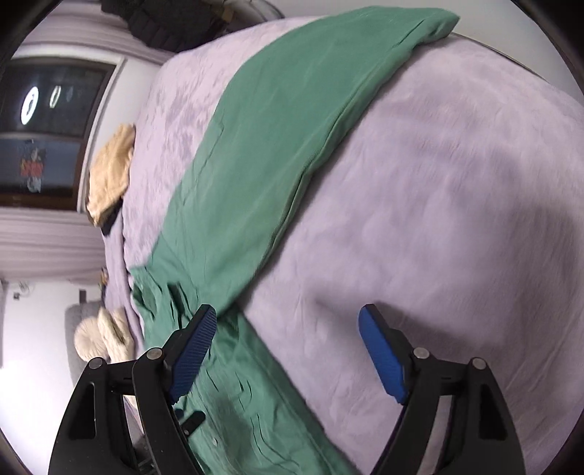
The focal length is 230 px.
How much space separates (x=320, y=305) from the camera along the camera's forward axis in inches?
5.84

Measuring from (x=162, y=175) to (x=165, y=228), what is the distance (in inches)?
6.50

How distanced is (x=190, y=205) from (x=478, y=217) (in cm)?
30.4

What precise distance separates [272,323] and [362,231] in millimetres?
112

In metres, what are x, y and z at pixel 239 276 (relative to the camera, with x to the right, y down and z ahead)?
(-0.040, 0.023, 0.194)

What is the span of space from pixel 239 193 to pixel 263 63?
0.141m

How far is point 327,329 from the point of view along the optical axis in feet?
0.473

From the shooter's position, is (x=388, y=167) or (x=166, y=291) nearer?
(x=388, y=167)

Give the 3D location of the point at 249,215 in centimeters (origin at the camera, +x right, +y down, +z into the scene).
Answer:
(-3.0, -2.9, 18.8)

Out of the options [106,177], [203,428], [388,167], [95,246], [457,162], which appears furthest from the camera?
[95,246]

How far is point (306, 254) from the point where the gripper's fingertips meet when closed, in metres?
0.045

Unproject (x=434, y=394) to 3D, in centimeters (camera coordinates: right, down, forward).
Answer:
(4.8, 4.6, 4.9)

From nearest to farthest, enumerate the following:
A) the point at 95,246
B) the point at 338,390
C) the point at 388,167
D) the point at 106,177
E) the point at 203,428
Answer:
the point at 388,167 < the point at 338,390 < the point at 203,428 < the point at 106,177 < the point at 95,246

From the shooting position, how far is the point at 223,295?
21.3 centimetres

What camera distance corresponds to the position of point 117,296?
759 mm

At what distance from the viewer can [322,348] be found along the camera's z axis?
14.6cm

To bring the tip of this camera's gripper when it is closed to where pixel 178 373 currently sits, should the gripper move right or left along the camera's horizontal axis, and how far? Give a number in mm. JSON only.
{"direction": "left", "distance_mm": 41}

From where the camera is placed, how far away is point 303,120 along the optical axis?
0.495ft

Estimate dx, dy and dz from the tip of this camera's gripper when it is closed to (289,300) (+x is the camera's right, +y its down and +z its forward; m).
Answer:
(0.002, 0.002, 0.041)

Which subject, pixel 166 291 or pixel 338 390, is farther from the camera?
pixel 166 291

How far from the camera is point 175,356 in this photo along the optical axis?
7.1 cm

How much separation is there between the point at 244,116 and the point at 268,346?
22.8 cm

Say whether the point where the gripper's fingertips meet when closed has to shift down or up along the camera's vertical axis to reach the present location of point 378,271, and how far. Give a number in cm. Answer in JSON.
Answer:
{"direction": "up", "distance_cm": 2.4}

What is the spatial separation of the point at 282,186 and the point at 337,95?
0.078 meters

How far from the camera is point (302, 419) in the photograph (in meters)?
0.150

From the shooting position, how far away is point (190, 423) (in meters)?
0.191
